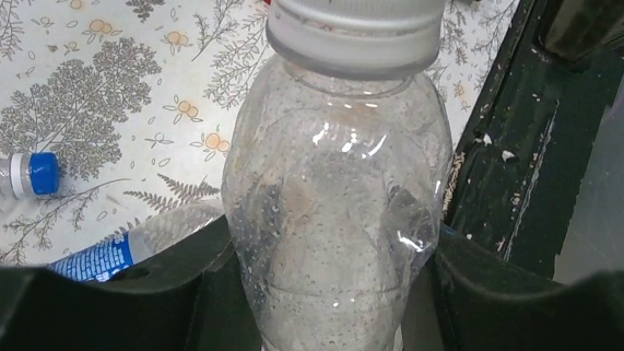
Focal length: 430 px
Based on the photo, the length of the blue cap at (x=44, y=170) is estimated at 2.9 cm.
